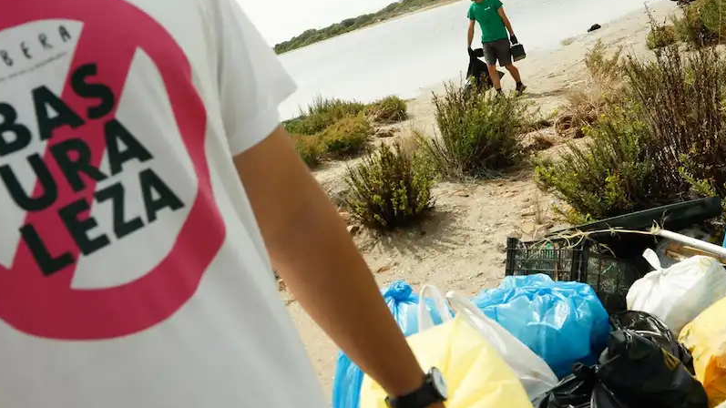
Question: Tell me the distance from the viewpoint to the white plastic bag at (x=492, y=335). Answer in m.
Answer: 1.54 m

